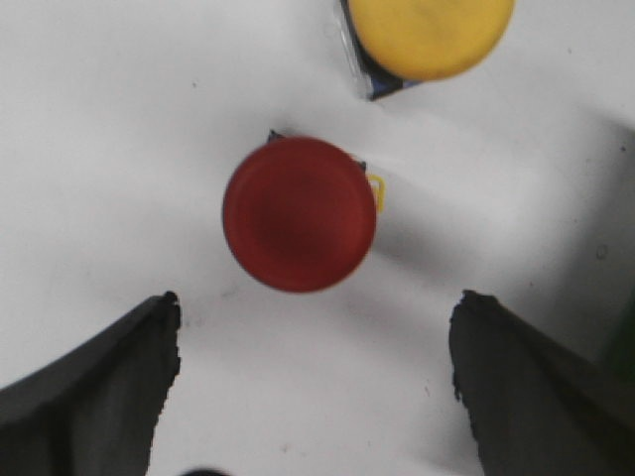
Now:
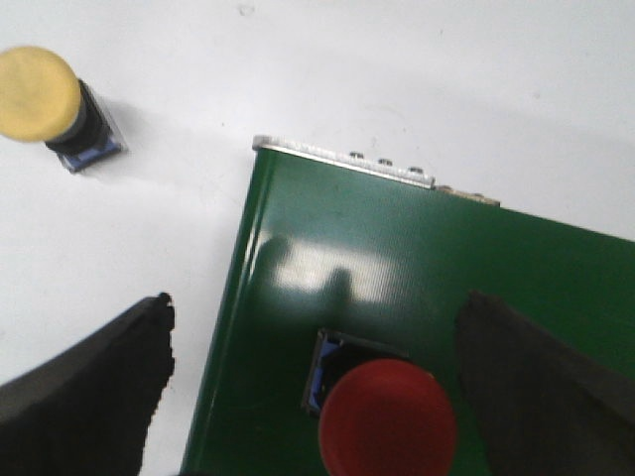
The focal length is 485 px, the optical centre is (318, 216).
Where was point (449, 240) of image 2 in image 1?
out of view
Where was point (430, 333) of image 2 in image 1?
out of view
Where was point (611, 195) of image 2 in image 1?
out of view
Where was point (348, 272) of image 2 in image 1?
out of view
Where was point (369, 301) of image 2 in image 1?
out of view
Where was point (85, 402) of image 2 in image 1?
on the gripper
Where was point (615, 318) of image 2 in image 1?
out of view
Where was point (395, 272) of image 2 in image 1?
out of view
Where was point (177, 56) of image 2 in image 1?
out of view
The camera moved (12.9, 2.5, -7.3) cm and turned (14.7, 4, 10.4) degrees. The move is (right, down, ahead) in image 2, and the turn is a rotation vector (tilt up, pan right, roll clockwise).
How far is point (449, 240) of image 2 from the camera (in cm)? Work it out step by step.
Same point in image 1: out of view, so can't triangulate
Depth ≈ 21.7 cm
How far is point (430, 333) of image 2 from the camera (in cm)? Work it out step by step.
Same point in image 1: out of view, so can't triangulate
Depth ≈ 21.3 cm
